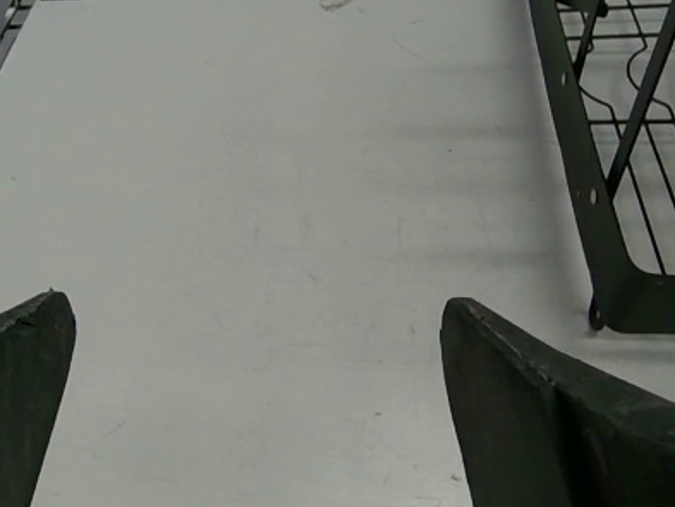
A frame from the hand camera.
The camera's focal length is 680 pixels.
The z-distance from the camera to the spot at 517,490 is 4.1 in.
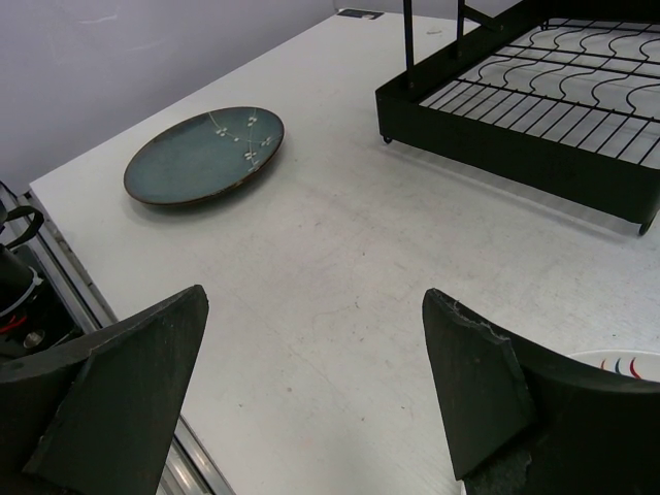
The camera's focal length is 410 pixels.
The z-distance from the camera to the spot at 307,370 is 12.1 in.
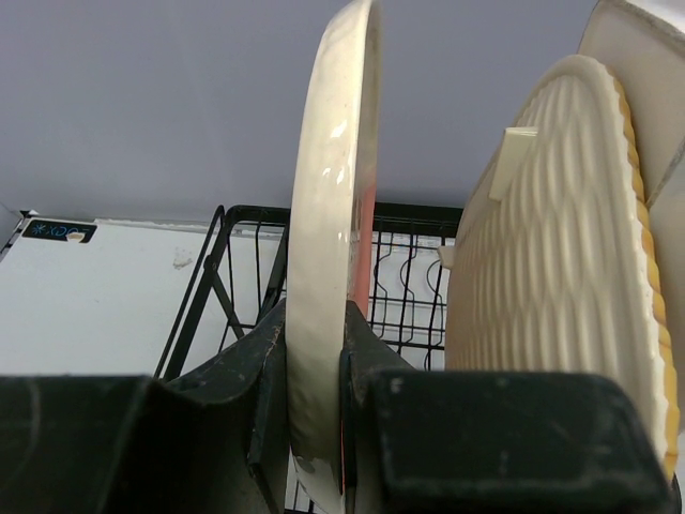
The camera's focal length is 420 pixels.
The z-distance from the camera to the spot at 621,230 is 4.6 in.
